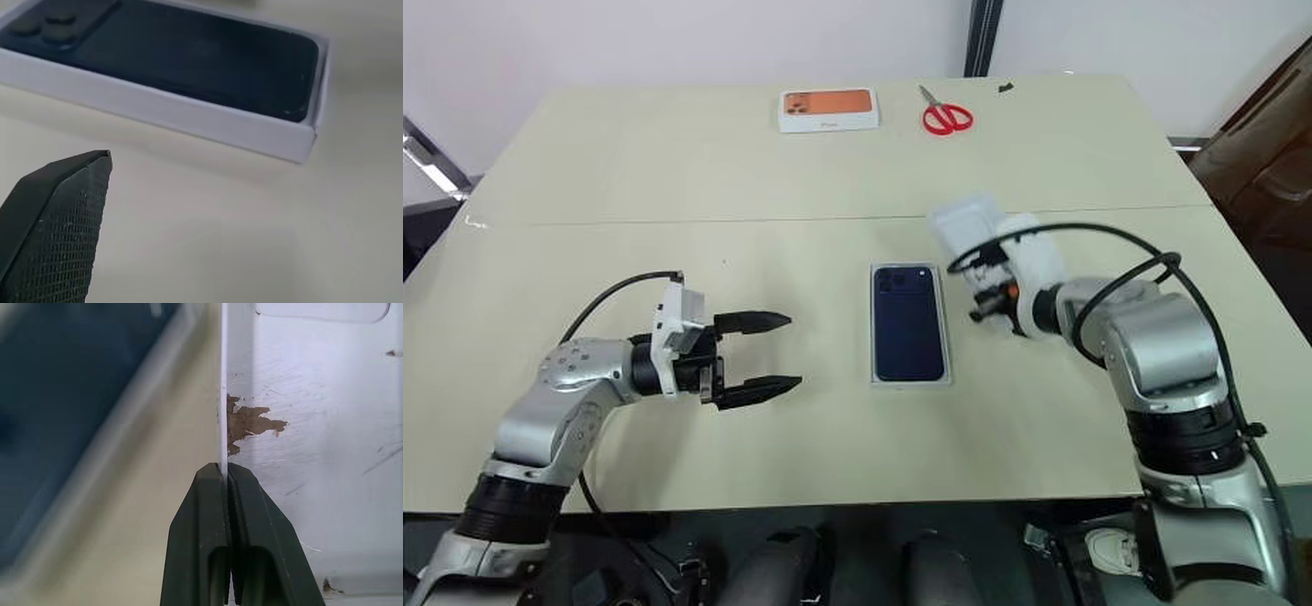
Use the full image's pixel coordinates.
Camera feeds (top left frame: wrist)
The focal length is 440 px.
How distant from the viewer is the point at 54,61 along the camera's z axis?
0.666 ft

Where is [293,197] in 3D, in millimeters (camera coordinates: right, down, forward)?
(38, 19, 182)

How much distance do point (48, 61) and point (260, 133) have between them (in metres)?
0.101

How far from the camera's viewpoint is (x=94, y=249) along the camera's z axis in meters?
0.094

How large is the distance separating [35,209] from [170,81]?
0.438 feet

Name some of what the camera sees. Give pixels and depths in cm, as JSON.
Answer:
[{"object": "white box", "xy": [142, 97], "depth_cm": 19.7}]

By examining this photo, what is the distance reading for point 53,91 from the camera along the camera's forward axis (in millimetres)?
213

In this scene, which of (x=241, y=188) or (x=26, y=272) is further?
(x=241, y=188)

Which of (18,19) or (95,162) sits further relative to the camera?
(18,19)

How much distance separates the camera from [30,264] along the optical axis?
65 mm

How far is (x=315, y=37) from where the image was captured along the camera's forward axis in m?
0.249

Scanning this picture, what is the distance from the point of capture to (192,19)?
0.785ft

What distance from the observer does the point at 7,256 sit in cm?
6.2

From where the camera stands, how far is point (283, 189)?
18.5cm

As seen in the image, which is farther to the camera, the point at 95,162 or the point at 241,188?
the point at 241,188

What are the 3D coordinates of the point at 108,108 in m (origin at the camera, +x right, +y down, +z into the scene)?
(-0.043, -0.021, 0.208)

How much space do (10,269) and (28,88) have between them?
0.173 meters
